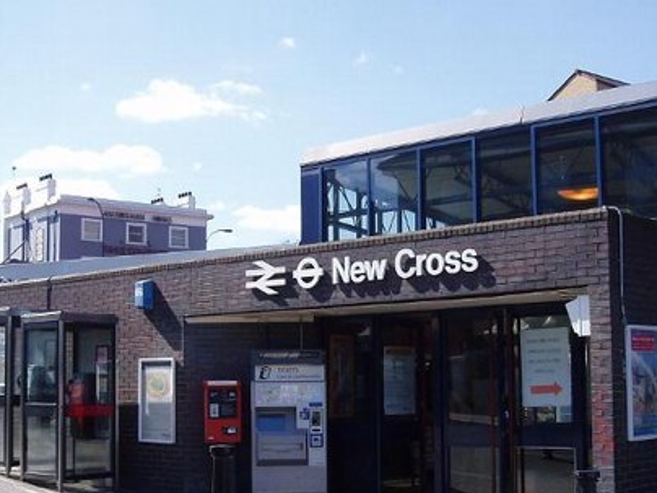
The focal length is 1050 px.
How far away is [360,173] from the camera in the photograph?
618 inches

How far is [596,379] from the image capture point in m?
10.5

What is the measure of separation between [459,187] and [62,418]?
6291mm

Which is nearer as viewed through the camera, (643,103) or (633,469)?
(633,469)

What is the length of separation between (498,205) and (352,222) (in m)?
2.63

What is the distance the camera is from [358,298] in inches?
494

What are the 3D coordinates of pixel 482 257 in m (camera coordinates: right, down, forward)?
(1.69, 0.12, 11.51)

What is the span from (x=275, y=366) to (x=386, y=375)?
1433 millimetres

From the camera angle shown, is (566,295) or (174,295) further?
(174,295)

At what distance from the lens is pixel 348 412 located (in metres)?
13.9

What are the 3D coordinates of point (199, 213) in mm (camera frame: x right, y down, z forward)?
(-7798, -1953, 64004)

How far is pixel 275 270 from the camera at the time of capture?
13.3 metres

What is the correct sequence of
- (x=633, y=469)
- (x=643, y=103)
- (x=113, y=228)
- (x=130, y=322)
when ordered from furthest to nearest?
1. (x=113, y=228)
2. (x=130, y=322)
3. (x=643, y=103)
4. (x=633, y=469)

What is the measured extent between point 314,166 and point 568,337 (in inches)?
231

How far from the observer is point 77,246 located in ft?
188

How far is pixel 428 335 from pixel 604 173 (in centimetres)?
308

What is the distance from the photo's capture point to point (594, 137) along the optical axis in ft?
43.1

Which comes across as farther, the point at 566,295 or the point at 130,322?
the point at 130,322

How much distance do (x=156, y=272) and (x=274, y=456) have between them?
3307 millimetres

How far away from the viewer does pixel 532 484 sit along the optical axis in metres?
11.9

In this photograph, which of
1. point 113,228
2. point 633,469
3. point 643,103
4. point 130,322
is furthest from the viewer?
point 113,228

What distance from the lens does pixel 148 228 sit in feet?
201

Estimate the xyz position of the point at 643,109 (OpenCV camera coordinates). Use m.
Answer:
(3.85, -1.67, 12.80)
